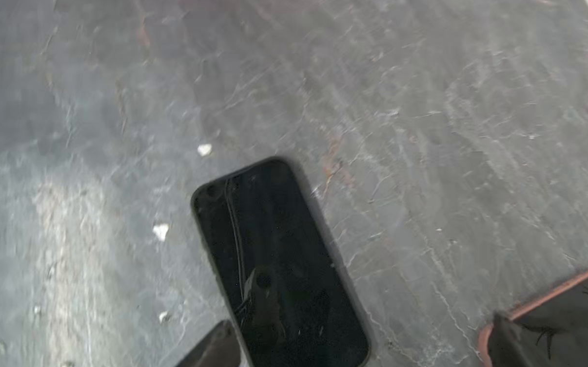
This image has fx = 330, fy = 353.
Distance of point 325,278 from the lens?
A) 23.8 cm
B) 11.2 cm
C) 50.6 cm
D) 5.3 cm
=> A)
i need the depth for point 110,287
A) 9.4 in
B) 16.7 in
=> A)
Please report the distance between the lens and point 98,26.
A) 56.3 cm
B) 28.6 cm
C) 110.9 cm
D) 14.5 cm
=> B)
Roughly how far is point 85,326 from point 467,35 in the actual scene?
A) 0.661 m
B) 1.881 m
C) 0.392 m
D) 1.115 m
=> C)
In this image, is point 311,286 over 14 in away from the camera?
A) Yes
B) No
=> B)
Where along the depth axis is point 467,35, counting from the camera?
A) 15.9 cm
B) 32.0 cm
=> B)
